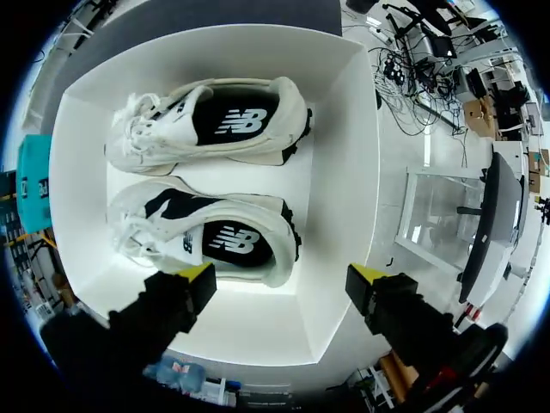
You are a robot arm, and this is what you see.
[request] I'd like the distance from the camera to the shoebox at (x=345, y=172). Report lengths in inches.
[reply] The camera is 5.9 in from the shoebox at (x=345, y=172).
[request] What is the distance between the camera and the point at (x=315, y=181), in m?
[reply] Approximately 0.222 m.
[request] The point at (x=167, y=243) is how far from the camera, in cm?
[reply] Looks like 16.7 cm.
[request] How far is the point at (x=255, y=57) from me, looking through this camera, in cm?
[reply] Around 12.5 cm.
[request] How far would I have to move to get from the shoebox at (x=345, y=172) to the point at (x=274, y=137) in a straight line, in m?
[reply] Roughly 0.067 m.
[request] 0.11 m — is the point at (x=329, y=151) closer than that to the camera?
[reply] no
